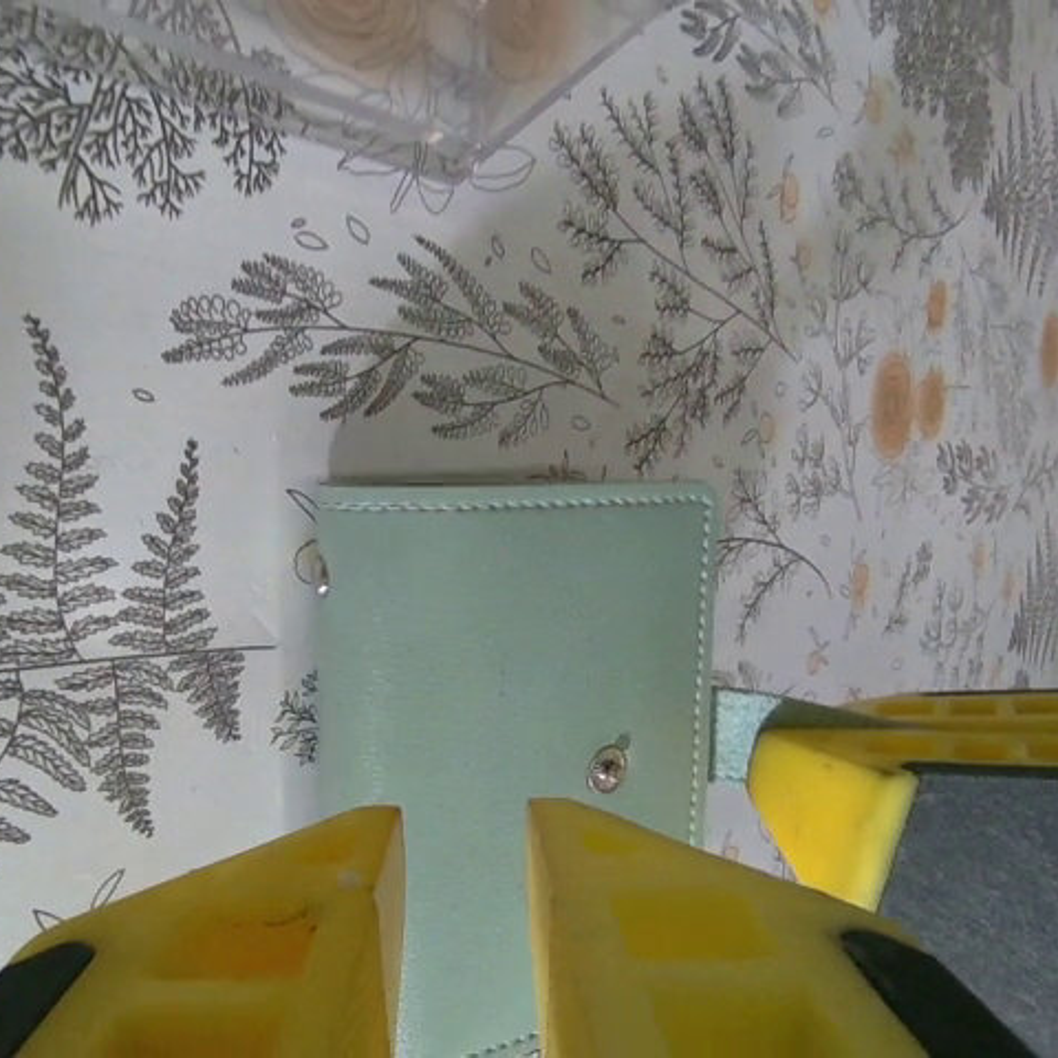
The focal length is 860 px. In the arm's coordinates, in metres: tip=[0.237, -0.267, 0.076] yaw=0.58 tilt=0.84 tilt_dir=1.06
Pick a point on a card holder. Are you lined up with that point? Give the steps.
Card holder: at (510, 640)
Where the gripper would land if lowered straight down: (196, 722)
Offset right in the picture: about 0.046 m
Offset up in the picture: about 0.010 m
Picture right, in the arm's axes = (cos(yaw), sin(yaw)) = (cos(0.58), sin(0.58)) = (0.836, 0.548)
Picture up, in the arm's axes = (-sin(yaw), cos(yaw)) = (-0.548, 0.836)
Move = offset right * picture right + offset up * picture up = 0.046 * (0.836, 0.548) + 0.010 * (-0.548, 0.836) = (0.033, 0.034) m
Target = tip + move = (0.237, -0.267) + (0.033, 0.034) = (0.270, -0.233) m
Distance to move = sqrt(0.033^2 + 0.034^2) = 0.047 m
Lined up (within 0.02 m)? 0.047 >= 0.02, so no
